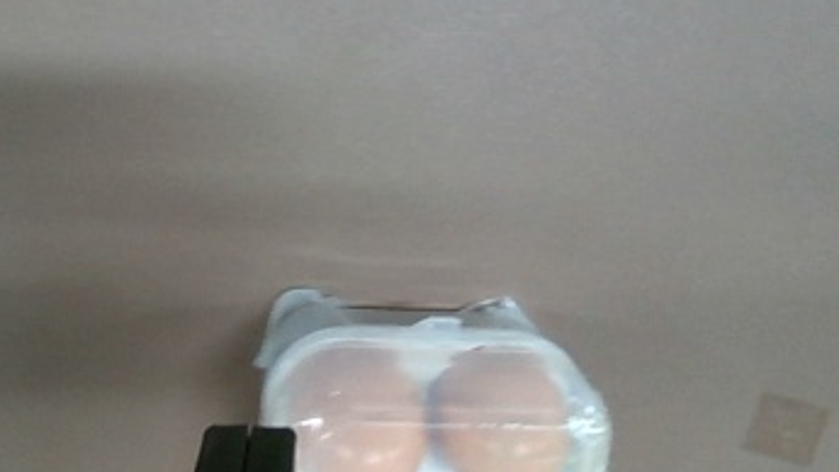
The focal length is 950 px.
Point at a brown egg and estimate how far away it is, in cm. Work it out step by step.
Location: (499, 407)
Edges: (436, 428), (566, 417)
Apparent size = √((566 - 436)² + (428 - 417)²) = 130 px
True size ≈ 3.8 cm
Distance = focal length · true size / apparent size = 950 · 3.8 / 130 = 27.8 cm
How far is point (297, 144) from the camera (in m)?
0.310
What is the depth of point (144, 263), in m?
0.309
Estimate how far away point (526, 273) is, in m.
0.326
